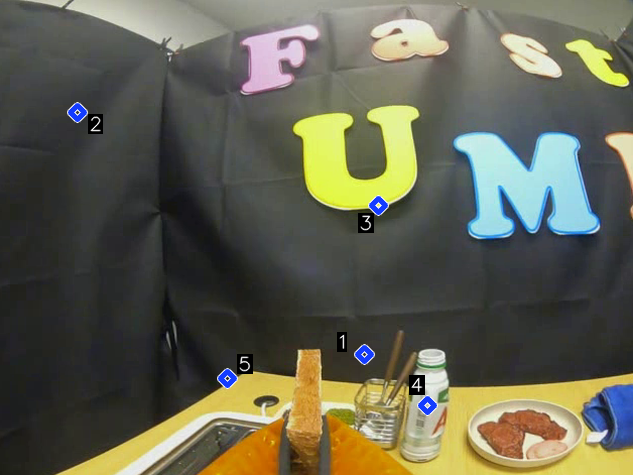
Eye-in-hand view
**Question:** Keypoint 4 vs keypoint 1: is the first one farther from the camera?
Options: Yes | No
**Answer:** No

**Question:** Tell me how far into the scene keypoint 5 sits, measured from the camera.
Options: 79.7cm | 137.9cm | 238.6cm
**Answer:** 79.7cm

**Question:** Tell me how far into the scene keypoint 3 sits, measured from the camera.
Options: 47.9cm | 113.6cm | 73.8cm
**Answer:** 73.8cm

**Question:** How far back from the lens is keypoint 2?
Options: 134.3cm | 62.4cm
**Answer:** 62.4cm

